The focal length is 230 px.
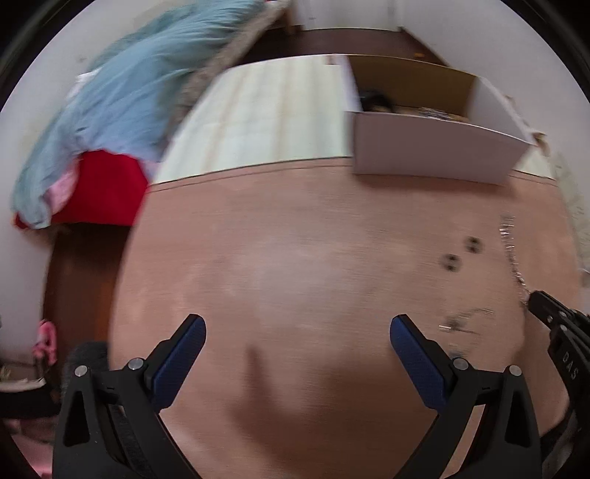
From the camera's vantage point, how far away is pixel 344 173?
0.194 m

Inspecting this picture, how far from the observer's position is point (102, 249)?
2.677 feet

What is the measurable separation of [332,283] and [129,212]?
599 mm

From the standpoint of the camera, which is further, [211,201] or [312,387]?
[211,201]

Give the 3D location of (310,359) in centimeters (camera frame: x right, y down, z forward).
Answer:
(1.0, 7.7, 14.7)

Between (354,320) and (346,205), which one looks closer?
(354,320)

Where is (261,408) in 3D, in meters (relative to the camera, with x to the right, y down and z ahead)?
(-0.026, 0.118, 0.138)

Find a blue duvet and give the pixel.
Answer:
(129,92)

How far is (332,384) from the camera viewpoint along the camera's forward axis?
0.452 feet

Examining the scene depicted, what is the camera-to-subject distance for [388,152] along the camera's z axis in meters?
0.159

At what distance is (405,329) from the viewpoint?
0.304 feet

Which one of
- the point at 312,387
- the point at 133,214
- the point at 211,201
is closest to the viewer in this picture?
the point at 312,387

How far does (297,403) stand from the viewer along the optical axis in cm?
13.6

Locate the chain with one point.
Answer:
[511,251]

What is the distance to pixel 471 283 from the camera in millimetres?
141

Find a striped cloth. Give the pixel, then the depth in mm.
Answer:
[266, 118], 242 mm

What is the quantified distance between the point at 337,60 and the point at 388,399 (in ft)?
1.485

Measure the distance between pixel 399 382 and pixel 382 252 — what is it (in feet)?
0.325

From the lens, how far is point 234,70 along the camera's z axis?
0.324m

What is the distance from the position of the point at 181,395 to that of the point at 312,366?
4.73 inches
